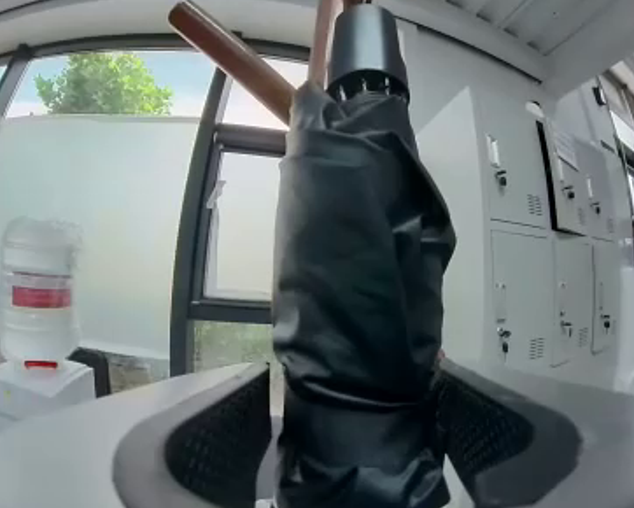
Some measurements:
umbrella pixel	(359, 298)
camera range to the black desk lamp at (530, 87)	Not found.
